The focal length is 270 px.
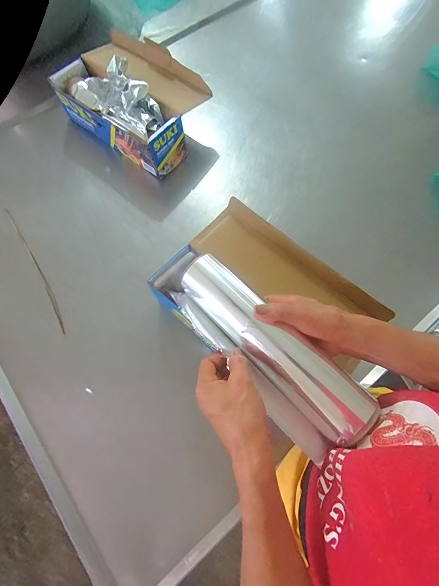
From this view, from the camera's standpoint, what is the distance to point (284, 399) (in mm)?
359

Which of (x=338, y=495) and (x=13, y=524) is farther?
(x=13, y=524)

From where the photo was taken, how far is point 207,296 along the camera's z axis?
41.3 centimetres

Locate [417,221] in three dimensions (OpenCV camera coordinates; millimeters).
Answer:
(474, -171, 644)

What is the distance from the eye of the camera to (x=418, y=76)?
0.784 m

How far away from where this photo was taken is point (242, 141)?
2.246 feet

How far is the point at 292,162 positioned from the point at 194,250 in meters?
0.427

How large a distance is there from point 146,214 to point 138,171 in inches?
5.41

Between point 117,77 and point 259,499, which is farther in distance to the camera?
point 117,77

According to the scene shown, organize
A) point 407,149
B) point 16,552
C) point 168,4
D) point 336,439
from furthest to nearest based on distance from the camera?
point 16,552, point 168,4, point 407,149, point 336,439

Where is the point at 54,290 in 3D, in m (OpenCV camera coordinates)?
(-0.355, -0.005, 0.579)

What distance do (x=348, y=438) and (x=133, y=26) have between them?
4.224 feet

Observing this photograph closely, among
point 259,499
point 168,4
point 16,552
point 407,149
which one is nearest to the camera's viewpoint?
point 259,499

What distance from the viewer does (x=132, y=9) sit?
3.022 feet

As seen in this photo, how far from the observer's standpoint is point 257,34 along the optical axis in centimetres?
91.1

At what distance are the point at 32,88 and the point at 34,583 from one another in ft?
5.703

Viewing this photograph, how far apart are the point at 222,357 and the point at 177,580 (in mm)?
362

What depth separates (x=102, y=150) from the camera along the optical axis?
28.18 inches

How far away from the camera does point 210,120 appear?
711 millimetres

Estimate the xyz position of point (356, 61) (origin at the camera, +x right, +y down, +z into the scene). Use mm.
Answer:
(420, -708, 824)

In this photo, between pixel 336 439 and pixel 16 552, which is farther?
pixel 16 552

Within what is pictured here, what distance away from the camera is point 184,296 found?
1.425ft

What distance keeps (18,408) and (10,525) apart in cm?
100.4
